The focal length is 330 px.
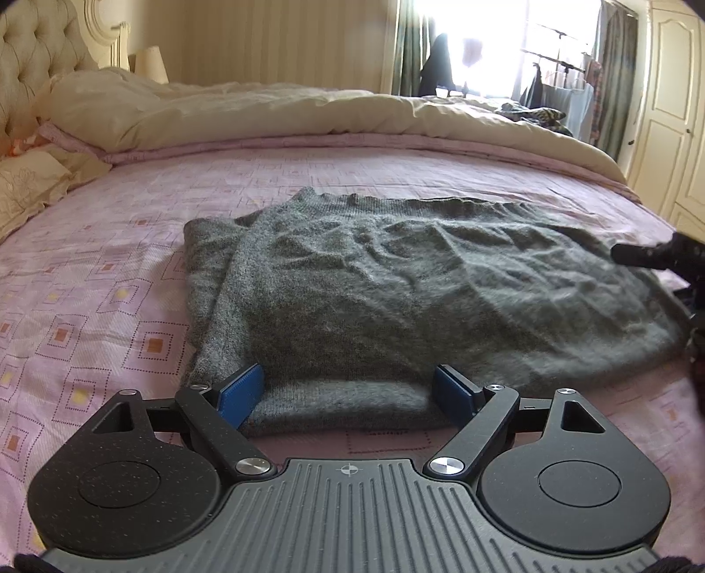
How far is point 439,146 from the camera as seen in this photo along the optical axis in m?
0.619

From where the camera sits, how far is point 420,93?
6.277ft

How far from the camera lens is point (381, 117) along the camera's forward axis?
1.931 ft

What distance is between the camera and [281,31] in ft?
5.089

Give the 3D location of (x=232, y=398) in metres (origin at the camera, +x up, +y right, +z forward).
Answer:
(-0.035, -0.039, 0.101)

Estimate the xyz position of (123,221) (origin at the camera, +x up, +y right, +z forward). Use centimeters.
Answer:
(7.7, -24.0, 28.3)

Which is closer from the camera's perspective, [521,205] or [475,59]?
[521,205]

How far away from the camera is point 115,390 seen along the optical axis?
0.130m

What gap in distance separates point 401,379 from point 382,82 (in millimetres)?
2043

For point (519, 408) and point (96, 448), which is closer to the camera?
point (96, 448)

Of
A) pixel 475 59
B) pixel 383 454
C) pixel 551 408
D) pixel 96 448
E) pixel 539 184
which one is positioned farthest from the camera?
pixel 475 59

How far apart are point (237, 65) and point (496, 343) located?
234.0 centimetres

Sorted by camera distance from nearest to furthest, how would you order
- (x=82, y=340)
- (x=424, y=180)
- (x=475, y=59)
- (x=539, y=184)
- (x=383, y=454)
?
(x=383, y=454), (x=82, y=340), (x=424, y=180), (x=539, y=184), (x=475, y=59)

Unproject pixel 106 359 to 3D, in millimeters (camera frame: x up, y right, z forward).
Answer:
(-36, -135, 144)

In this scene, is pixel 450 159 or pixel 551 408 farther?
pixel 450 159

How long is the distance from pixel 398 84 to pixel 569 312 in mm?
2211

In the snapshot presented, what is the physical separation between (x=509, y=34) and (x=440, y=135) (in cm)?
206.7

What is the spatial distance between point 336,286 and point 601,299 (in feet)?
0.639

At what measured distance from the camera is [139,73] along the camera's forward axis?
3.663 ft

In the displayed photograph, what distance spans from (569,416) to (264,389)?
117mm

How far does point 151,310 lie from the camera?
180 mm

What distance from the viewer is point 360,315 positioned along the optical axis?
164mm

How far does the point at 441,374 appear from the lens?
0.422 ft
